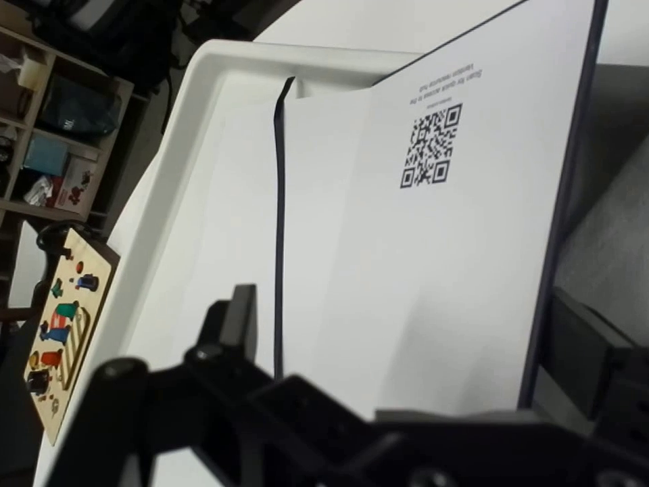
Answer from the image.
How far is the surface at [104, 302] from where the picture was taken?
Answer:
484 millimetres
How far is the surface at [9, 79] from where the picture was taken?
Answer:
2162 millimetres
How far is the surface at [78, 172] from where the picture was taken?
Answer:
2262 millimetres
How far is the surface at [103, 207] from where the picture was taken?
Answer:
2400 millimetres
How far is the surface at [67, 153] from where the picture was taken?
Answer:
2193 millimetres
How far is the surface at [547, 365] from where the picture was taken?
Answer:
154 millimetres
